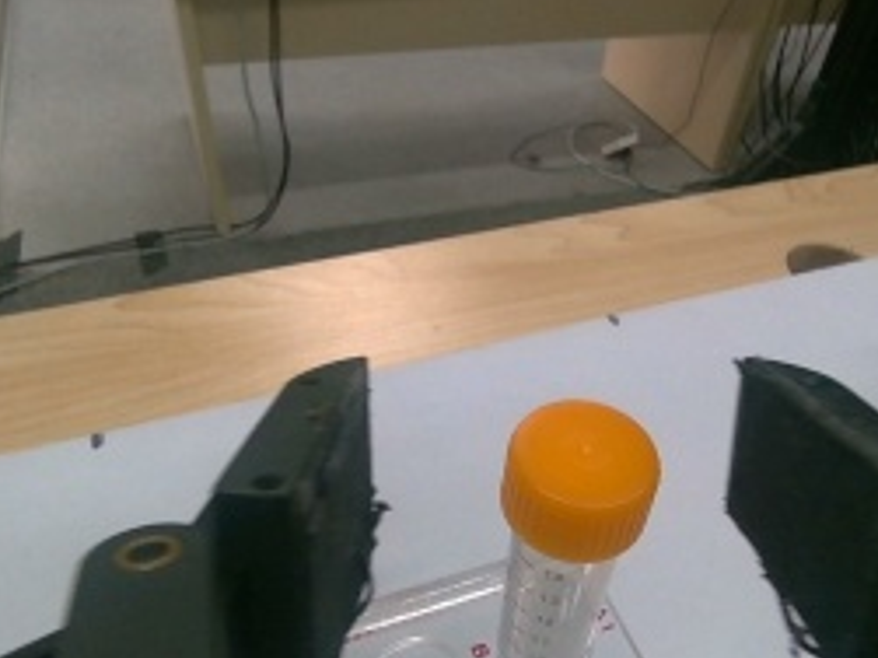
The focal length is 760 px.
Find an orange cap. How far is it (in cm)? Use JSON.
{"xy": [582, 481], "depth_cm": 9.9}
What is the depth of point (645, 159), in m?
1.875
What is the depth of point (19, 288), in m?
1.374
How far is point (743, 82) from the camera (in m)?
1.604
